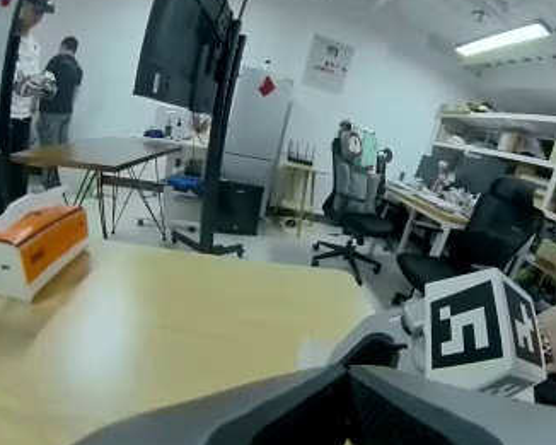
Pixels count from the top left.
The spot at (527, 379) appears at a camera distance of 0.1 metres.
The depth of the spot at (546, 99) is 2.0 metres.
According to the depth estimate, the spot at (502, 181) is 1.3 metres from the camera.
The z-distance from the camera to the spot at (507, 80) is 2.4 metres.
